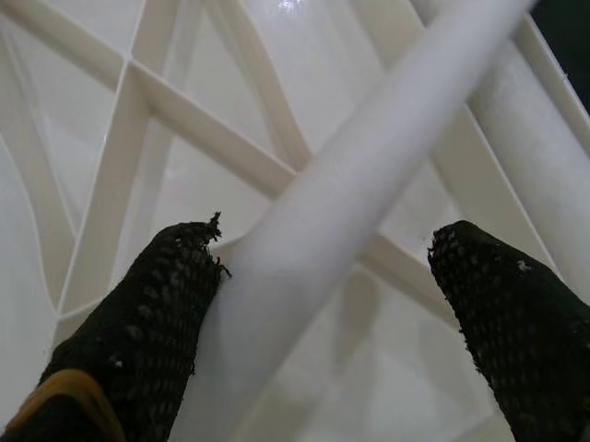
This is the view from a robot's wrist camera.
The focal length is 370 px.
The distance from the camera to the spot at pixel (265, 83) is 16.9 centimeters.
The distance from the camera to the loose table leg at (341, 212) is 9.3 centimeters.
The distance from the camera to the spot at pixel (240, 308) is 8.8 centimeters.
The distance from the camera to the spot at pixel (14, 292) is 14.0 centimeters.
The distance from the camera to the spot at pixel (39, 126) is 15.0 centimeters.
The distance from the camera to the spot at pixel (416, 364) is 16.2 centimeters.
